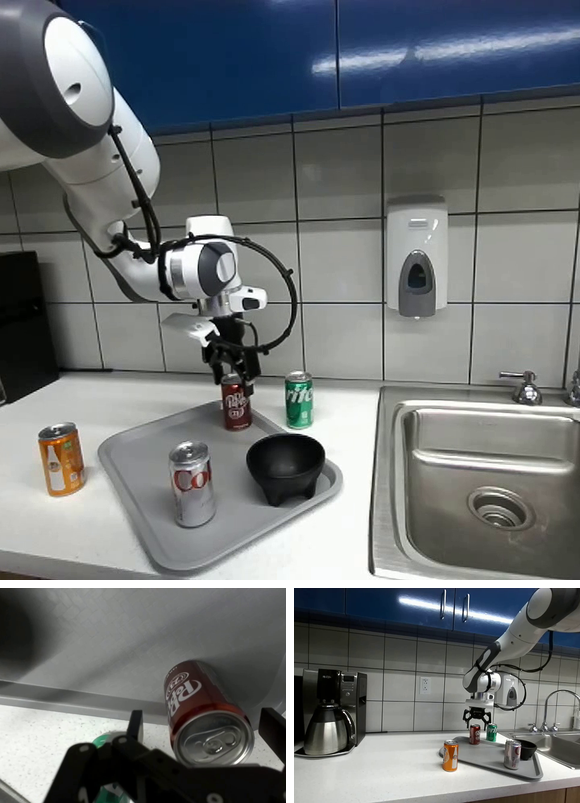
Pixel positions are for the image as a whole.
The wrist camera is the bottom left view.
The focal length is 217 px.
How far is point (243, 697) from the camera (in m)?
0.25
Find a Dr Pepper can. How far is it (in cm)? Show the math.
Pixel: (200, 701)
Endpoints: (167, 717), (241, 708)
Size in pixels = √((241 - 167)² + (717 - 708)²) = 75 px
True size ≈ 5.1 cm
Depth = focal length · true size / size in pixels = 217 · 5.1 / 75 = 14.8 cm
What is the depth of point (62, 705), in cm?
22.8
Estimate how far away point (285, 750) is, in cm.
12.7
